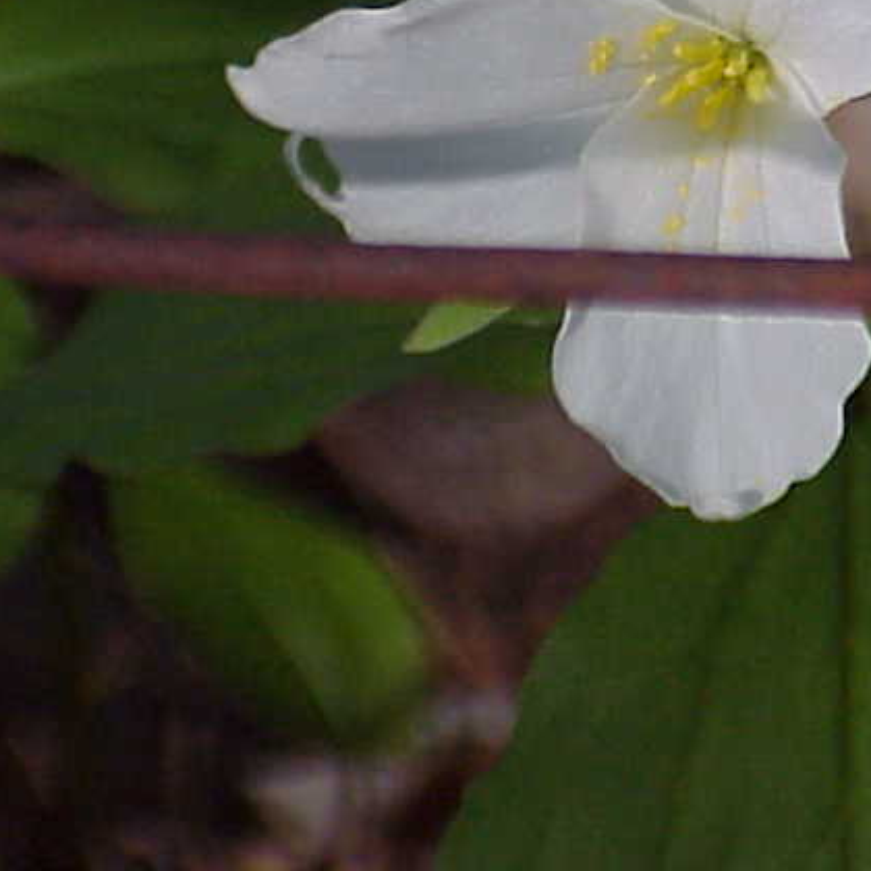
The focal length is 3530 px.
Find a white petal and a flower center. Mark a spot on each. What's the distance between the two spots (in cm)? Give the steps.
White petal: at (708, 359), depth ≈ 35.0 cm
Flower center: at (691, 71), depth ≈ 38.0 cm
Difference across the image ≈ 2.9 cm
Depth difference = 38.0 - 35.0 = 3.0 cm
Straight-line distance = √(difference across the image² + depth difference²) = √(2.9² + 3.0²) = 4.2 cm
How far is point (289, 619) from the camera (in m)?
0.512
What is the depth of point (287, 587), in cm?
51.2
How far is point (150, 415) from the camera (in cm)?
40.3
